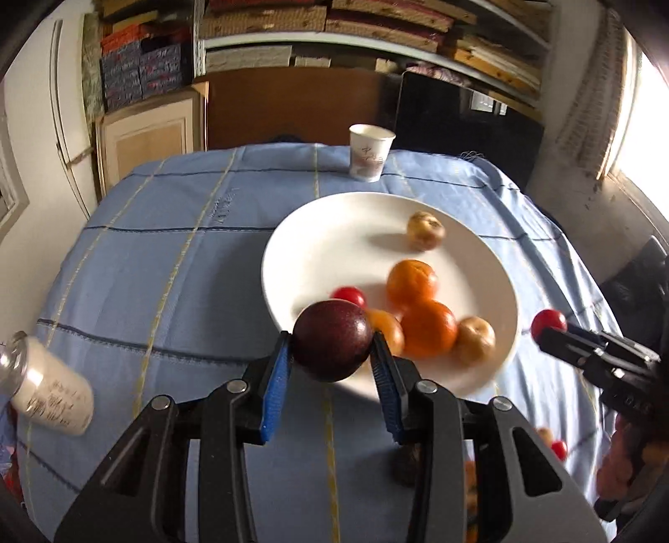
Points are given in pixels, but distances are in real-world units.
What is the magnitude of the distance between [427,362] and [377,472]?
96 mm

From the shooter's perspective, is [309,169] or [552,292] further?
[309,169]

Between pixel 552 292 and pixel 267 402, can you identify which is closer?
pixel 267 402

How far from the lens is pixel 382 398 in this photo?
0.09 meters

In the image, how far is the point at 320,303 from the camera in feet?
0.39

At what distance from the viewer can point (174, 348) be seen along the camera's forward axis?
0.612ft

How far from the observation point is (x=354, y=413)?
17.2 cm

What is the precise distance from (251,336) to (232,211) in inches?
7.36

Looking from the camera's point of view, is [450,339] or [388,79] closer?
[450,339]

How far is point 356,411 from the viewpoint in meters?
0.17

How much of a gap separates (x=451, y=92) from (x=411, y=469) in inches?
52.31

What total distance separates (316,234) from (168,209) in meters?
0.23

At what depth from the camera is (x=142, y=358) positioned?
17.4cm

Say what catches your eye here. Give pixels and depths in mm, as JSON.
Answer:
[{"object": "paper cup", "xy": [370, 152], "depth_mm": 362}]

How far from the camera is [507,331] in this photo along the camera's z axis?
0.20 m

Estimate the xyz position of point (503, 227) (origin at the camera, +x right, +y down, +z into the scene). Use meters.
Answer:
(0.300, -0.083, 0.370)

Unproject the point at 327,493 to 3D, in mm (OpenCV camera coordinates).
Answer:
(-2, 149, 130)

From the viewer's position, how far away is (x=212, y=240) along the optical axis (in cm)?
27.8
